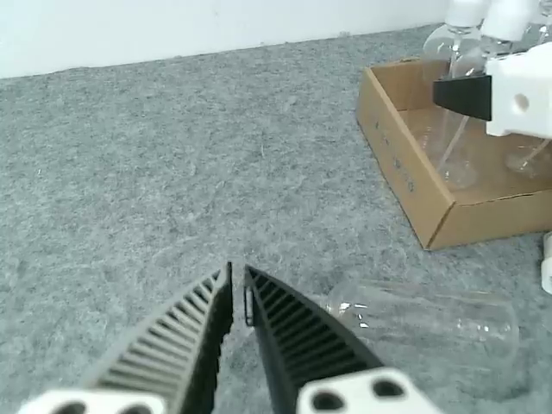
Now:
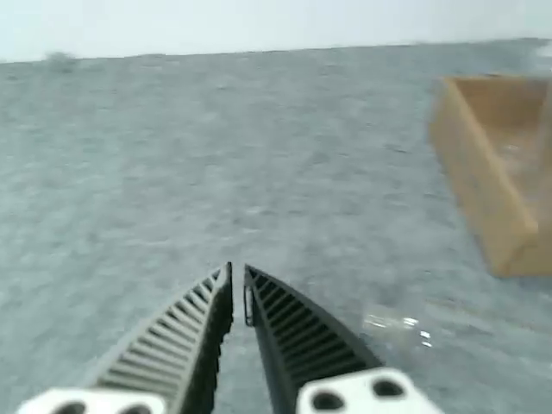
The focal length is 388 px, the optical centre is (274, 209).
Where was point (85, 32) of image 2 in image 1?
[2, 52]
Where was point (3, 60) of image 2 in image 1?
out of view
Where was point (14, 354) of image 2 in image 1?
out of view
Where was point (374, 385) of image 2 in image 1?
on the gripper
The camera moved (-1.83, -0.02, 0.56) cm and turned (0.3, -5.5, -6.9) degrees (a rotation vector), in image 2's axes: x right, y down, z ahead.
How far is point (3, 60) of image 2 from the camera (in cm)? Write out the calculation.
Same point in image 1: out of view, so can't triangulate
Depth by eye ≈ 45.1 cm
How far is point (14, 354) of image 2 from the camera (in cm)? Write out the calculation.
Same point in image 1: out of view, so can't triangulate
Depth by eye ≈ 22.9 cm
